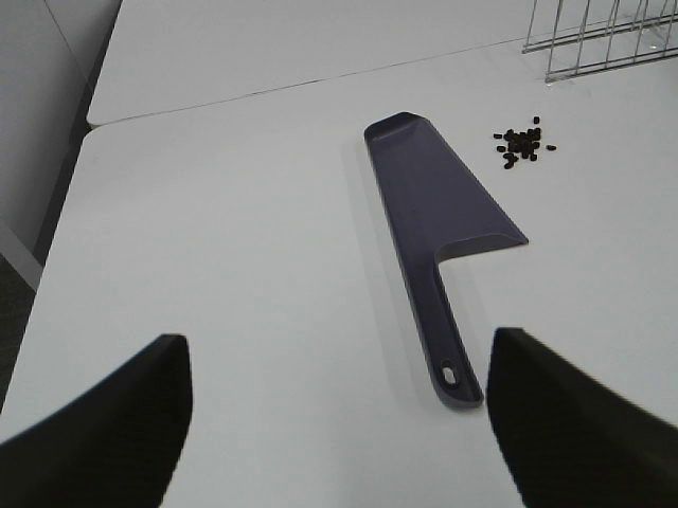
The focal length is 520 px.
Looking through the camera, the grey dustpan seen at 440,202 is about 48 cm away.
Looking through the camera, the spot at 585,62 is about 60 cm away.
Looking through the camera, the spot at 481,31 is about 67 cm away.
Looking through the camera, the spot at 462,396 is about 36 cm away.
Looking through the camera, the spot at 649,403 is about 35 cm away.
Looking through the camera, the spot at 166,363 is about 10 cm away.
